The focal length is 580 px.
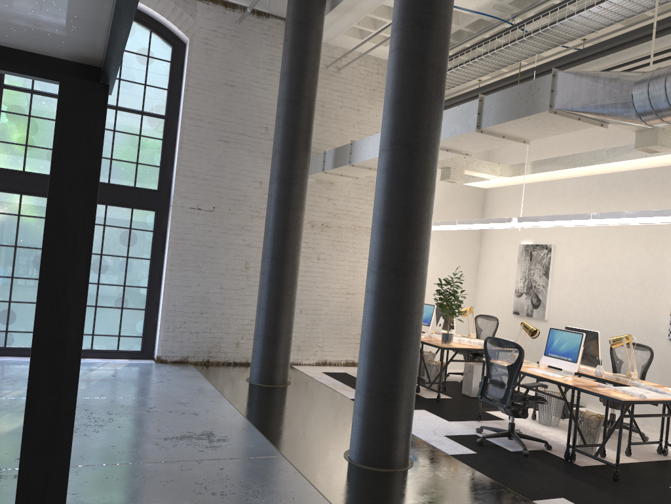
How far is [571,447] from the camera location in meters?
5.63

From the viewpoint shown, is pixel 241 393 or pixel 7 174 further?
pixel 7 174

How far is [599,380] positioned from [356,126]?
5.45 meters

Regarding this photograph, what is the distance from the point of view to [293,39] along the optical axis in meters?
7.73

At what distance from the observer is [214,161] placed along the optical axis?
8676 millimetres

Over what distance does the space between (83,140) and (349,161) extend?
5.82 meters

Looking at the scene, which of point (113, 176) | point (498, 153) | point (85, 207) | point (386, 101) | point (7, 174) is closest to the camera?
point (85, 207)

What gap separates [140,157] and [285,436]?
16.4 feet

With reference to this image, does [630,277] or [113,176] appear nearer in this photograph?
[630,277]

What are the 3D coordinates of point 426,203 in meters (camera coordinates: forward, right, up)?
(4.93, 0.77, 0.49)

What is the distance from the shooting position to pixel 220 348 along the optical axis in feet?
28.9

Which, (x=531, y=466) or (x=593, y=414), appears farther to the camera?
(x=593, y=414)

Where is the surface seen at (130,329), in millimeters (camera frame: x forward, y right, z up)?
(8559, -3026, -1002)

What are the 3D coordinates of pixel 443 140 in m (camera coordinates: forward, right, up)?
(5.81, 1.08, 1.21)

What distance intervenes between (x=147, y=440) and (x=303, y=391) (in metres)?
2.79

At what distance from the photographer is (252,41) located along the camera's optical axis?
8859mm

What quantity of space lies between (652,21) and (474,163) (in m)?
2.89

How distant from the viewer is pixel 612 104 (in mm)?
4072

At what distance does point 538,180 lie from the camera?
7.96m

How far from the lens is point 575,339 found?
6.15 meters

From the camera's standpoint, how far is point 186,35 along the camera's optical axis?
8.45 metres

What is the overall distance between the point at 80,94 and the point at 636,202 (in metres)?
7.70

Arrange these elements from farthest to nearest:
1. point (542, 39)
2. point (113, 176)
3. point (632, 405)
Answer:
point (113, 176) → point (542, 39) → point (632, 405)
